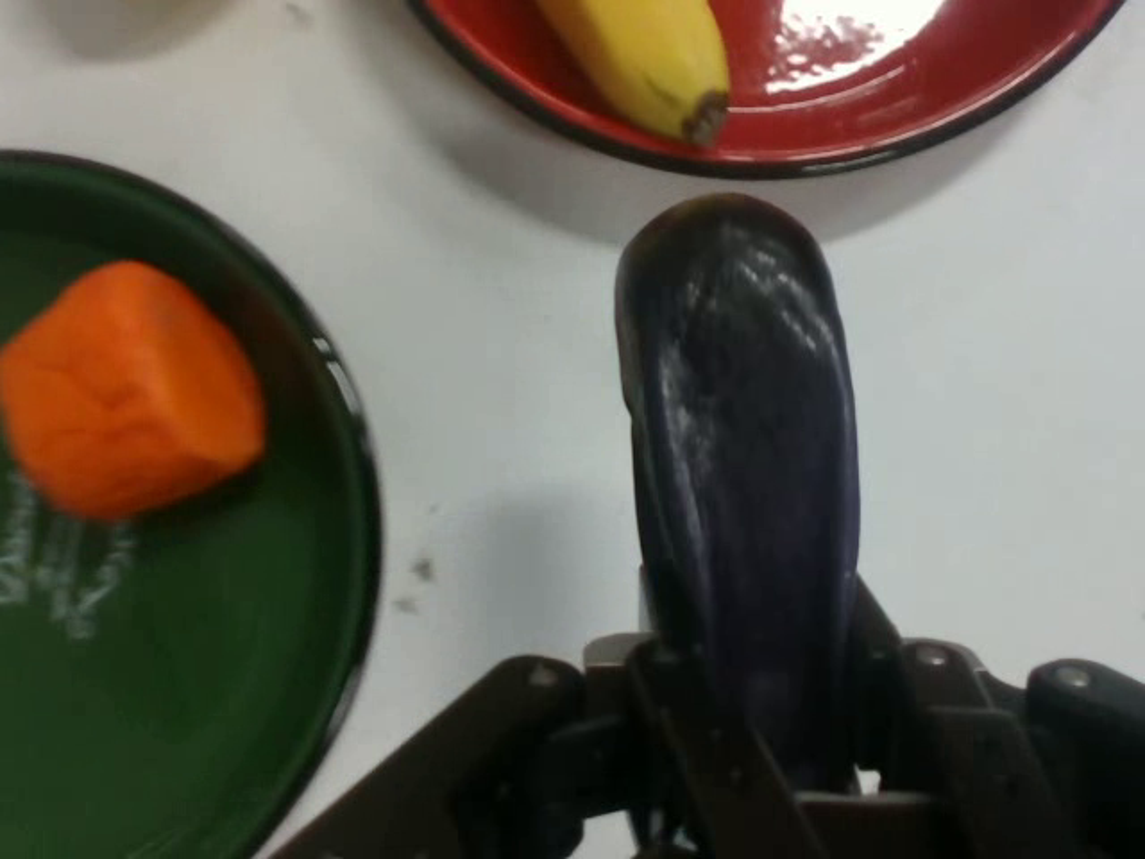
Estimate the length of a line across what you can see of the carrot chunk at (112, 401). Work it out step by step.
Actual size ≈ 6.6 cm
Edges: (14, 458), (232, 333)
Size in pixels = √((232 − 14)² + (458 − 333)²) = 251 px
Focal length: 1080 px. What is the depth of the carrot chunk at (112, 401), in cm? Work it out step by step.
Distance from the camera = focal length × actual size / size in pixels = 1080 × 6.6 / 251 = 28.4 cm
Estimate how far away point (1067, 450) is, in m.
0.324
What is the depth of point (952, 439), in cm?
32.4
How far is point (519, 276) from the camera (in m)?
0.331
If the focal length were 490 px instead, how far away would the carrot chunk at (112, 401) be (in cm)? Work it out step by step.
Distance from the camera = focal length × actual size / size in pixels = 490 × 6.6 / 251 = 12.9 cm
